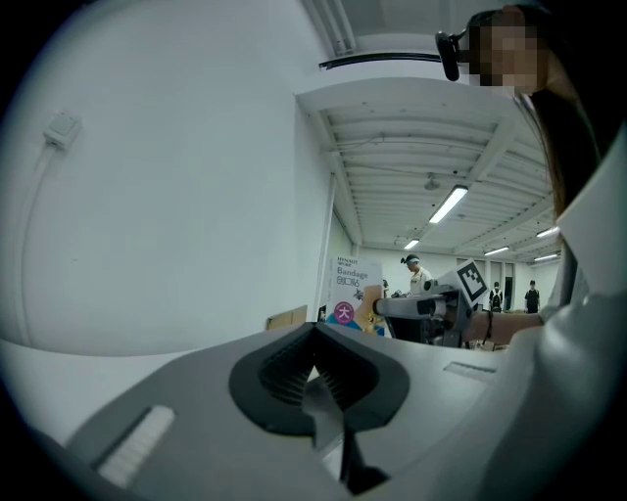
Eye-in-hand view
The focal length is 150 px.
Prompt: distance from camera to pixel x=282, y=133? In mm, please.
Response: 850 millimeters

Prompt: What's the distance to pixel x=210, y=299 from the camera position? In mm, please.
Response: 526 millimeters

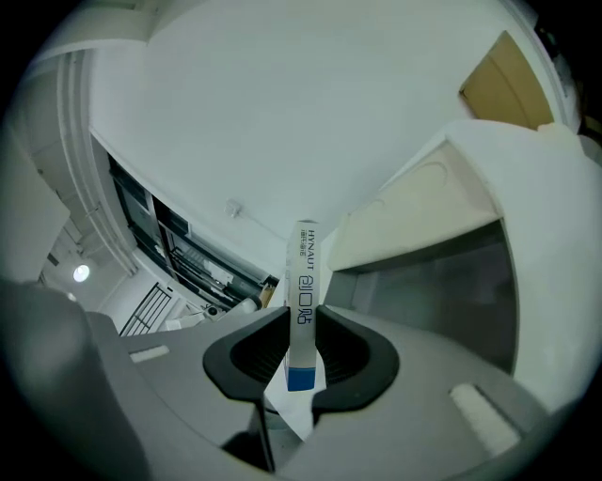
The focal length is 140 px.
Prompt: distance from camera to pixel x=372, y=219? In mm, please.
Response: 214 millimeters

Prompt: What's the distance to pixel x=347, y=204 from the camera position? In mm, please.
Response: 621 millimeters

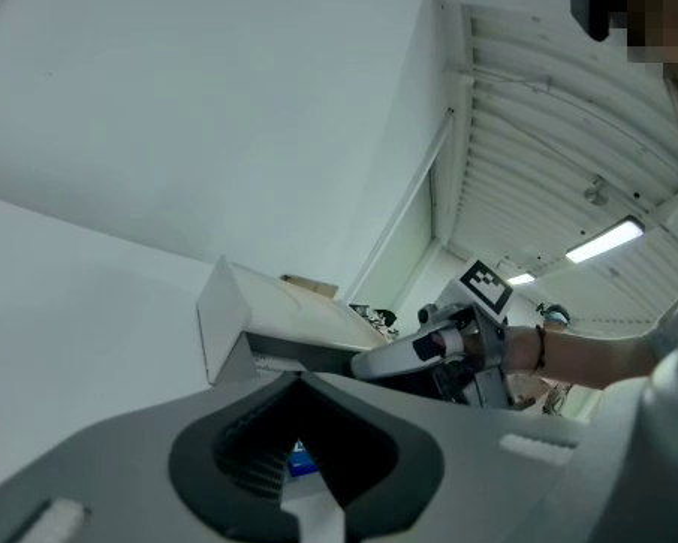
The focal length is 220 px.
Prompt: distance from camera to pixel x=268, y=60? In mm, please.
Response: 411 millimeters

Prompt: What's the distance to pixel x=491, y=183 from the camera position? In mm, please.
Response: 2540 millimeters

